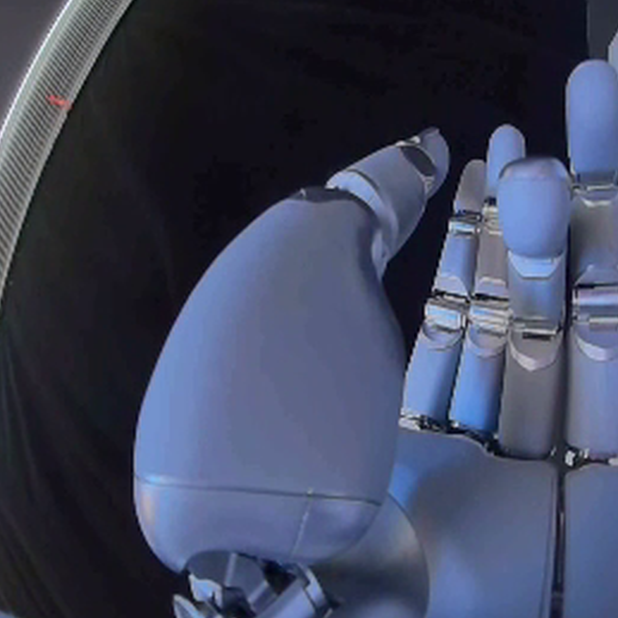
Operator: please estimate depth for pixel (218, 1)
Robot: 92.2 cm
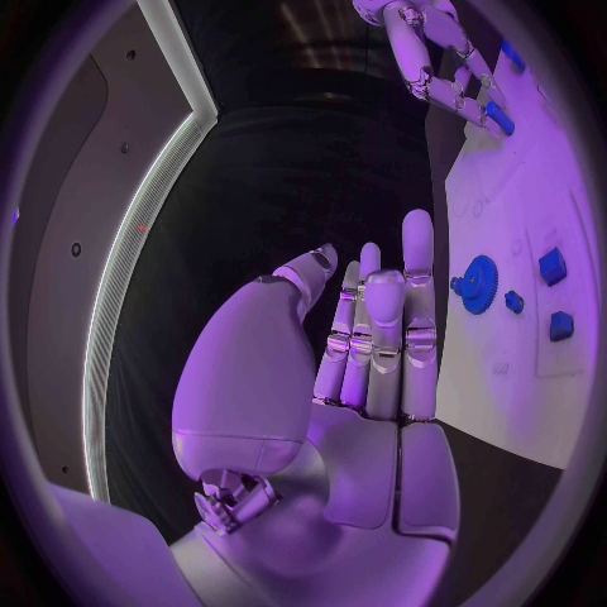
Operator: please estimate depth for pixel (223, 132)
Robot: 108.9 cm
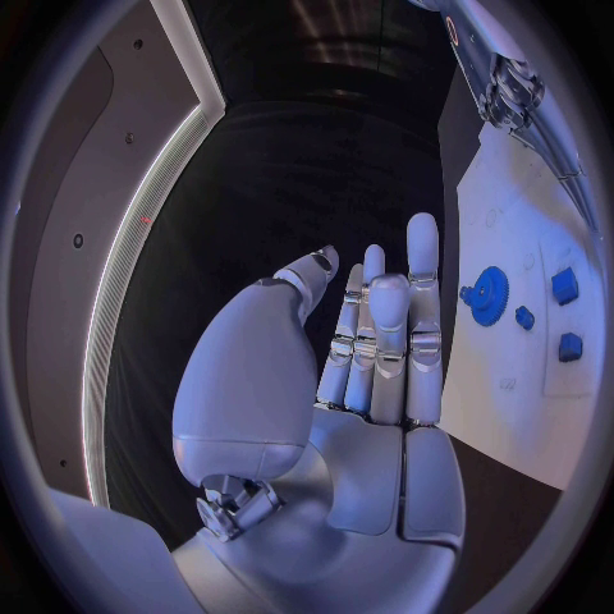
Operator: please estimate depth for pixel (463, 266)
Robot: 21.6 cm
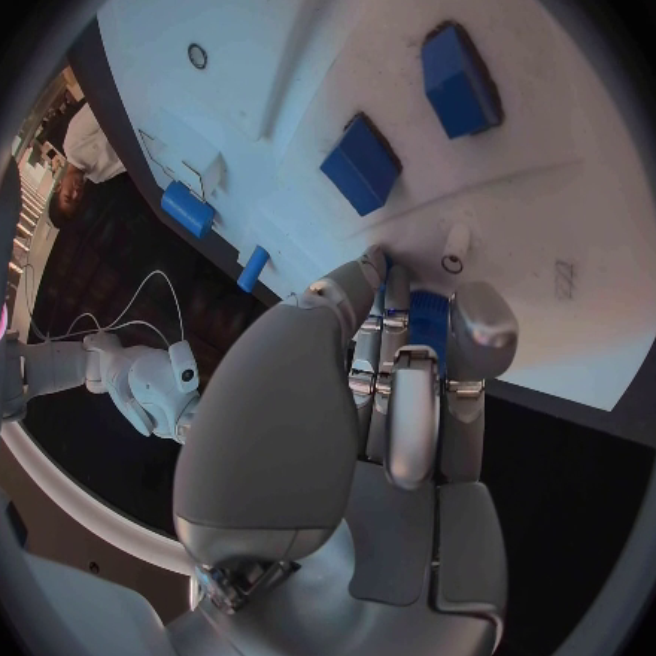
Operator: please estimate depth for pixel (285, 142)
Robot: 8.1 cm
